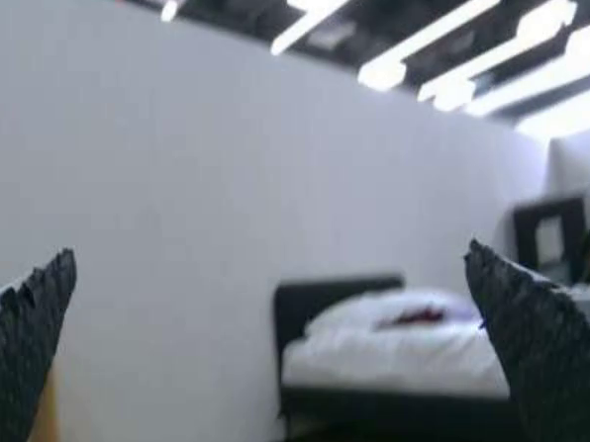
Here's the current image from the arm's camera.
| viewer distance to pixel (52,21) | 2490 mm |
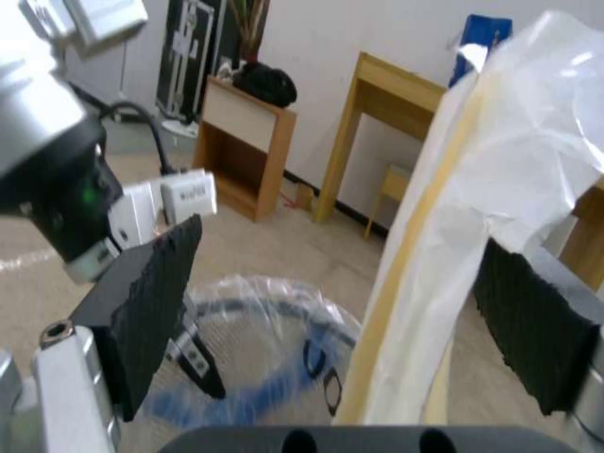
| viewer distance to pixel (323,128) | 2182 mm |
